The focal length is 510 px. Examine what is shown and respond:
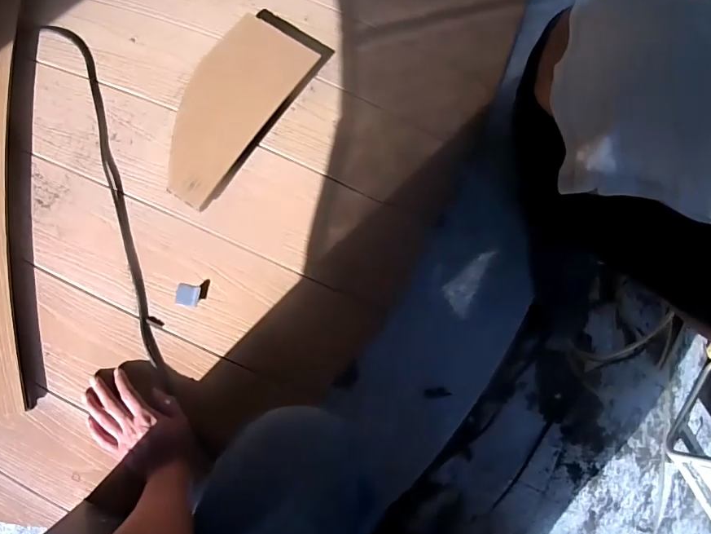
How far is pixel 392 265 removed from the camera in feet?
2.483

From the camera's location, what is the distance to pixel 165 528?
0.422 m

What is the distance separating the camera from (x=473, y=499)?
2.579 ft

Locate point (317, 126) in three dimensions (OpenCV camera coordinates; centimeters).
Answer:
(-5.7, -21.9, 76.6)

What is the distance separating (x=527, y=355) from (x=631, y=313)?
0.295 metres

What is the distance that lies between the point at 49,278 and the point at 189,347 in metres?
0.237

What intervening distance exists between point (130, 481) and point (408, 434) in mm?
396

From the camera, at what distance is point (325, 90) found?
0.781 m

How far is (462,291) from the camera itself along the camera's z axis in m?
0.780

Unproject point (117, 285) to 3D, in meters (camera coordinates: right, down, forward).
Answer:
(-0.333, 0.020, 0.654)

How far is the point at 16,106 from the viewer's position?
2.172ft

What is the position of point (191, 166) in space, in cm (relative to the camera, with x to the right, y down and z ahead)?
(-22.7, -14.6, 67.7)

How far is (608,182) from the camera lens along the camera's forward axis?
1.755 ft

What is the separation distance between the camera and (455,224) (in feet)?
2.619

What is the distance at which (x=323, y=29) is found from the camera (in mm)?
807
